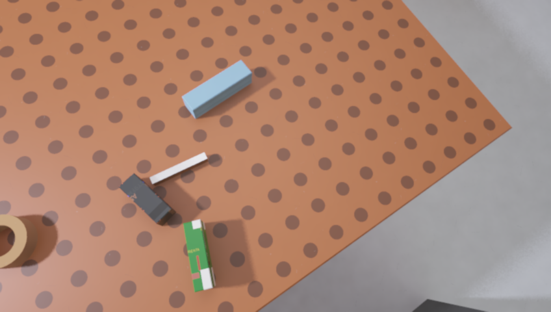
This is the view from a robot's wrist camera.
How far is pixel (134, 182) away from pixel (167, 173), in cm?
Roughly 3.7cm

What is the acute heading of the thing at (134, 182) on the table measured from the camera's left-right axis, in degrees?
Roughly 41 deg

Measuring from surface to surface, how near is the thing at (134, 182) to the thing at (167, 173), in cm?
Roughly 0.5cm

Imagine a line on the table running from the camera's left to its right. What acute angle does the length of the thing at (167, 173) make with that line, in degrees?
Roughly 28 deg

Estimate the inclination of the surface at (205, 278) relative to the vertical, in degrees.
Roughly 90 deg

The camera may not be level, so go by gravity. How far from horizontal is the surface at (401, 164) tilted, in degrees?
Roughly 0 deg

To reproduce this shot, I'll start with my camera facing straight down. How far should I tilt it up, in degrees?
Roughly 18 deg

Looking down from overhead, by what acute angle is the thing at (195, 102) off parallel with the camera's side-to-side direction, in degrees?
Roughly 38 deg

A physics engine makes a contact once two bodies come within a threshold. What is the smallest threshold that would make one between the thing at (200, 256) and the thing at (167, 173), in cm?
Roughly 6.0cm

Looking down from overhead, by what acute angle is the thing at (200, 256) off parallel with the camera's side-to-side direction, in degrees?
Roughly 76 deg

